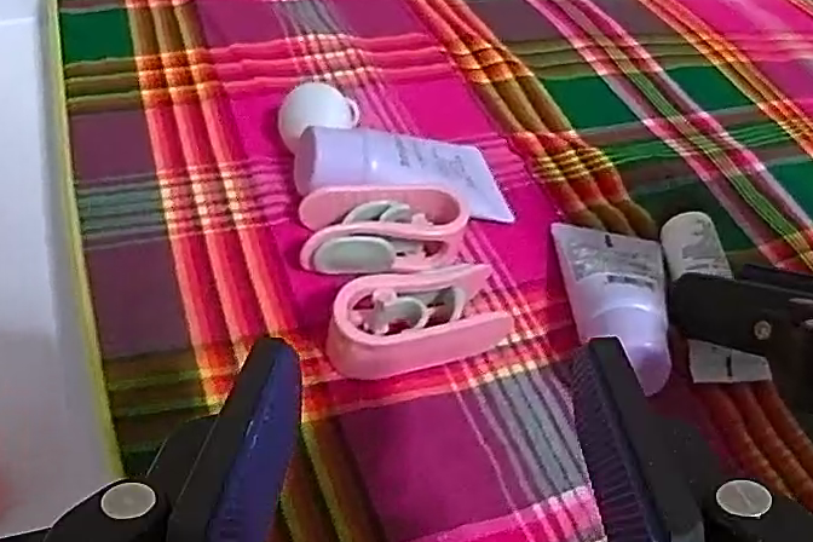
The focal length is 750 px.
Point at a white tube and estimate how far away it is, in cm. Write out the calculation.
Location: (615, 278)
Endpoints: (573, 316), (664, 294)
Size in the image = sqrt((664 - 573)^2 + (316 - 294)^2) = 94 px
Physical size: about 2.7 cm
Depth = focal length * physical size / size in the image = 750 * 2.7 / 94 = 21.5 cm
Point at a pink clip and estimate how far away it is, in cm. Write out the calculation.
Location: (392, 327)
Endpoints: (411, 275), (424, 367)
Size in the image = sqrt((424 - 411)^2 + (367 - 275)^2) = 93 px
Physical size: about 2.4 cm
Depth = focal length * physical size / size in the image = 750 * 2.4 / 93 = 19.4 cm
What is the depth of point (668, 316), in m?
0.217
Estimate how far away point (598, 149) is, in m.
0.284
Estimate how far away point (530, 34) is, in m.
0.346
